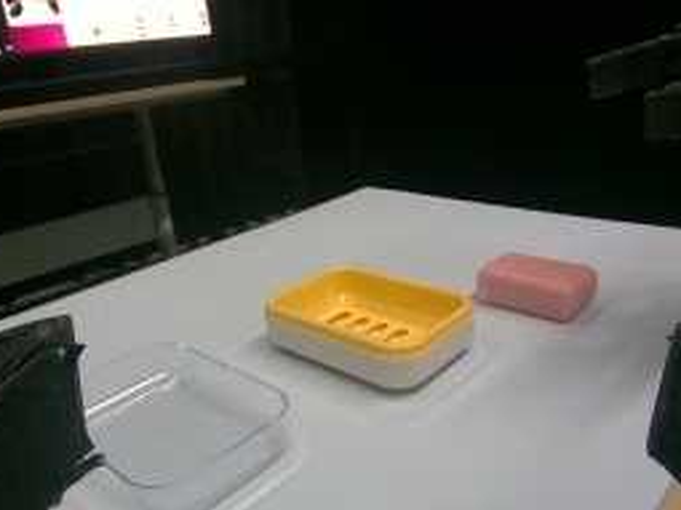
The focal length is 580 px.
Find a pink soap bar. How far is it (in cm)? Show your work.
Pixel: (538, 287)
Edge pixels: (479, 274), (591, 297)
Span in pixels = sqrt((591 - 479)^2 + (297 - 274)^2) = 114 px
True span: about 8.2 cm
Depth = focal length * true span / span in pixels = 580 * 8.2 / 114 = 41.7 cm
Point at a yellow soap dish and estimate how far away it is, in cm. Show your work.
Pixel: (393, 324)
Edge pixels: (271, 300), (459, 350)
Span in pixels = sqrt((459 - 271)^2 + (350 - 300)^2) = 195 px
True span: about 13.6 cm
Depth = focal length * true span / span in pixels = 580 * 13.6 / 195 = 40.5 cm
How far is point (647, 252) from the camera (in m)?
0.530
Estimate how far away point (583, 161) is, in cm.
106.0
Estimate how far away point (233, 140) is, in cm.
210.0
